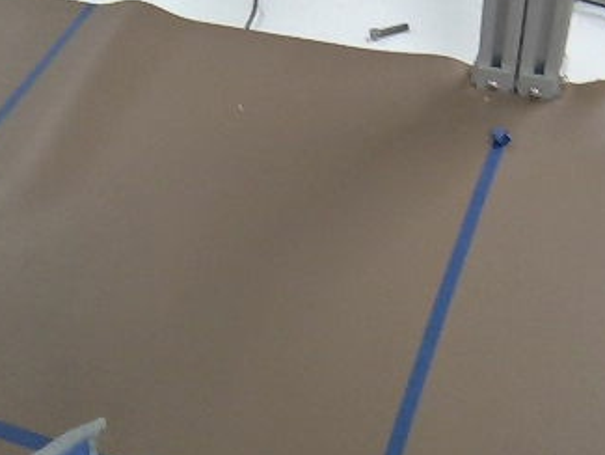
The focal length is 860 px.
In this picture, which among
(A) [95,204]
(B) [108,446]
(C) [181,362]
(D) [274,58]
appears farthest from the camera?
(D) [274,58]

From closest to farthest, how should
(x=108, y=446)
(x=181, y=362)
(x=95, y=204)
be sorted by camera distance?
(x=108, y=446), (x=181, y=362), (x=95, y=204)

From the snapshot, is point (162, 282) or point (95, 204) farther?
point (95, 204)

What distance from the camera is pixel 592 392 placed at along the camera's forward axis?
505 mm

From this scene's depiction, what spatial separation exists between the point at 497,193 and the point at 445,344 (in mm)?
133

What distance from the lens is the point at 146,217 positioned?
0.635 metres

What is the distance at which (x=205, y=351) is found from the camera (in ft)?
1.818

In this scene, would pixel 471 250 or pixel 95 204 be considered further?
pixel 95 204

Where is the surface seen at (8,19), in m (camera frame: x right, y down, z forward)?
(-0.270, -0.190, 0.811)

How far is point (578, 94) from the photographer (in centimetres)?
66.6

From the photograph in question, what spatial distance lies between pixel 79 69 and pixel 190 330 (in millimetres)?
300

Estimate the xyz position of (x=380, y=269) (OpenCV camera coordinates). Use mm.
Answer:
(53, 29, 582)

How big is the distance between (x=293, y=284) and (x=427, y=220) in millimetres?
106

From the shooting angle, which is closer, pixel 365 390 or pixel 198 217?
pixel 365 390

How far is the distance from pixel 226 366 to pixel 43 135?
277 millimetres

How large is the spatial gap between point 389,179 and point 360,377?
16.8 cm

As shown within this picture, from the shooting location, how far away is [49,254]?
62.3cm

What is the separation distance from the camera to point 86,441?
355 mm

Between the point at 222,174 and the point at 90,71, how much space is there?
0.588ft

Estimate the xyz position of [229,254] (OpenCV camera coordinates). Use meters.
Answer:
(-0.051, 0.019, 0.605)

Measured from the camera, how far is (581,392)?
0.505 metres

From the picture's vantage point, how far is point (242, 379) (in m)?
0.538

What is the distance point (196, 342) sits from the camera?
1.838ft
